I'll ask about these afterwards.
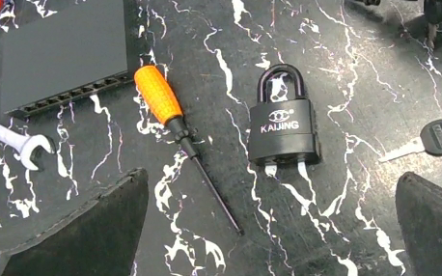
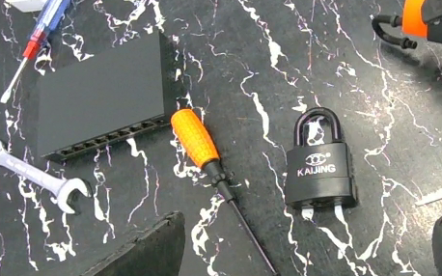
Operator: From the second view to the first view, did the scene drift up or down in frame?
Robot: up
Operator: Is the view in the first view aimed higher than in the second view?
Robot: no
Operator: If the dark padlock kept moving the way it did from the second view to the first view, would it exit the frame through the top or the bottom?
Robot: the top
